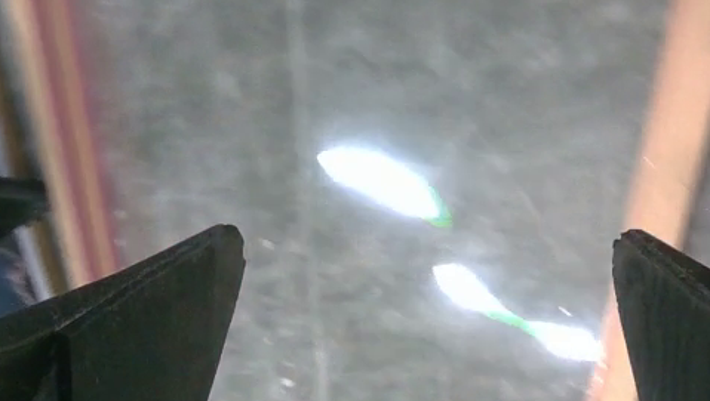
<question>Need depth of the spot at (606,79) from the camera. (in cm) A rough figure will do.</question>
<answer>22 centimeters.</answer>
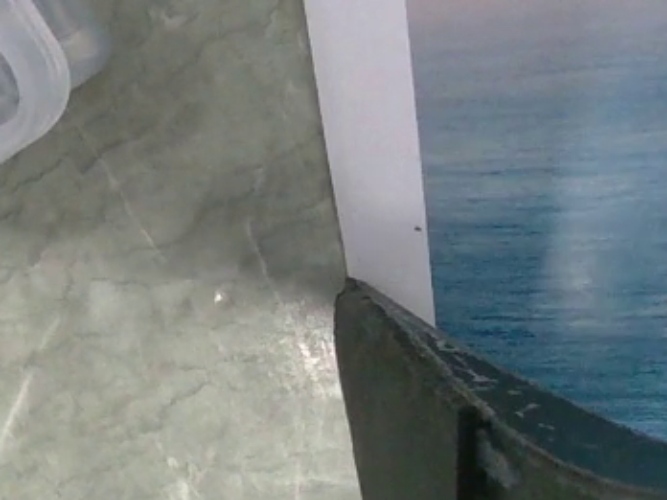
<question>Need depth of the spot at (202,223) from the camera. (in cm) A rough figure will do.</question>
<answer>15 centimeters.</answer>
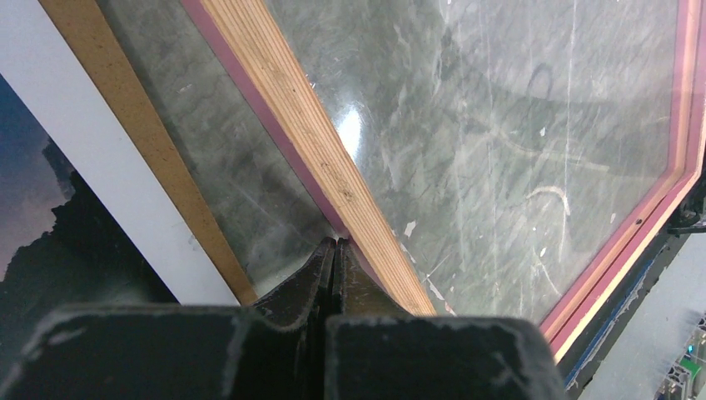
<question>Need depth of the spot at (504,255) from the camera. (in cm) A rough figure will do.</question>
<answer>24 centimeters.</answer>
